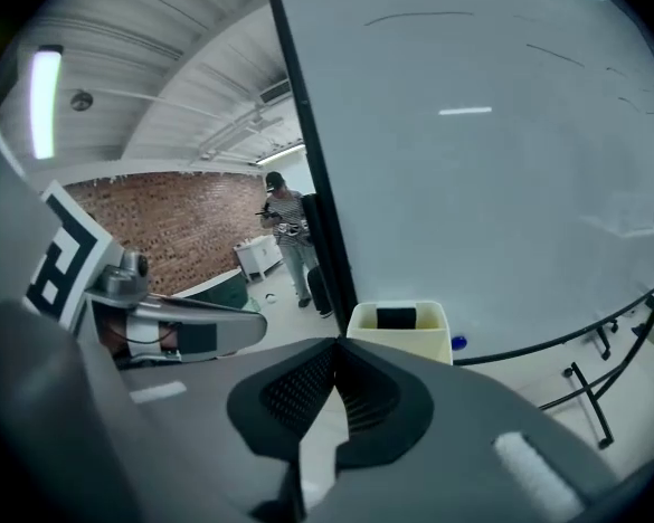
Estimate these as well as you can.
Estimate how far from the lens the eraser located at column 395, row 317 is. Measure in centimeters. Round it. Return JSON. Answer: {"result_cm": 23}
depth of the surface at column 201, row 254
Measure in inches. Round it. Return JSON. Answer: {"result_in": 98}
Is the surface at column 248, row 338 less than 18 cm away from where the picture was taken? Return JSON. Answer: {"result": true}
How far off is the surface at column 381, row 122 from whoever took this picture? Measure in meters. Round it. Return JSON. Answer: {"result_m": 0.14}
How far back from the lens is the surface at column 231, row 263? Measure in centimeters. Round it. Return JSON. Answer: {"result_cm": 304}
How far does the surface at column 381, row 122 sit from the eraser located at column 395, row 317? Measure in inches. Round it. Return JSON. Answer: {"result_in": 10}
